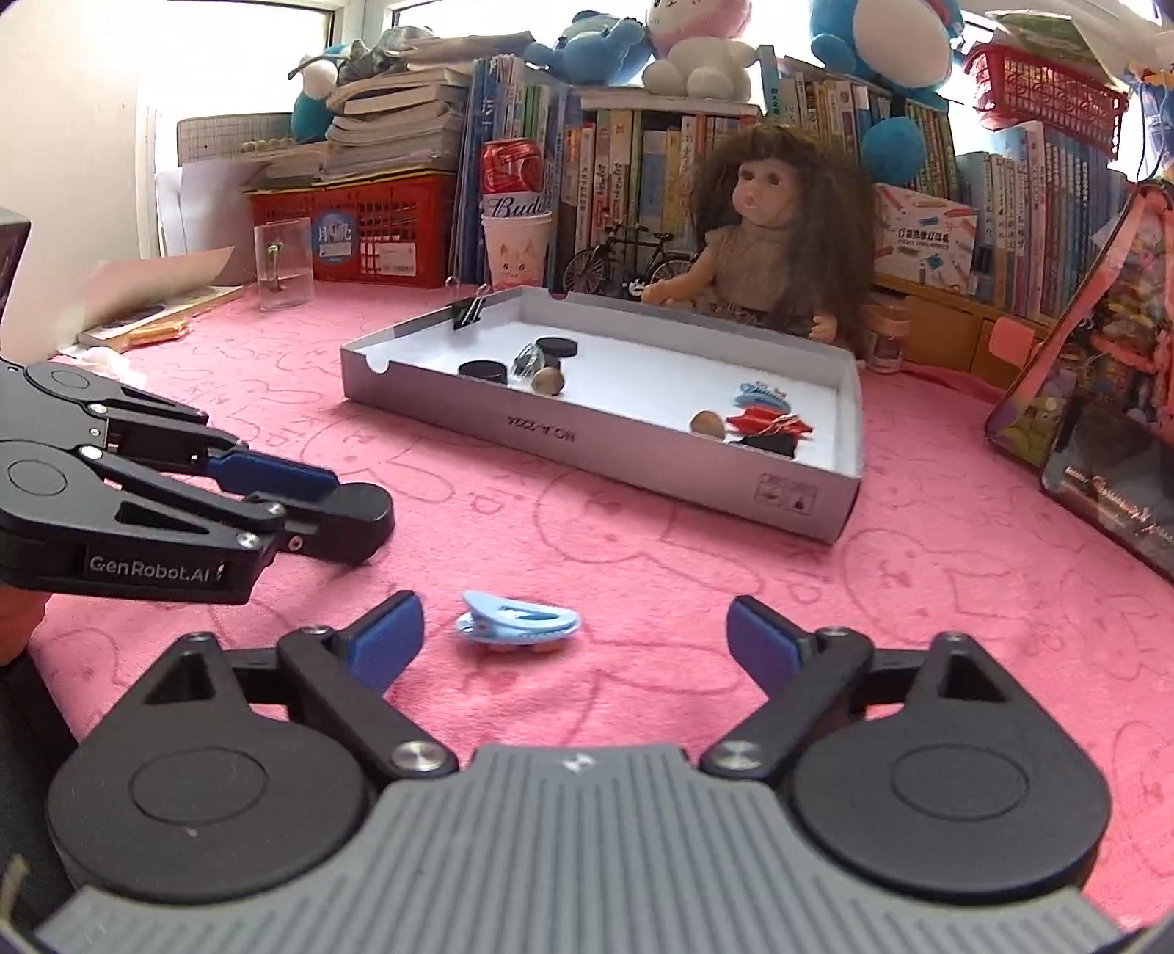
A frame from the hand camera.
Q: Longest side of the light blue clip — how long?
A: 3.8 cm.
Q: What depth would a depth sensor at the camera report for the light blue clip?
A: 16.7 cm.
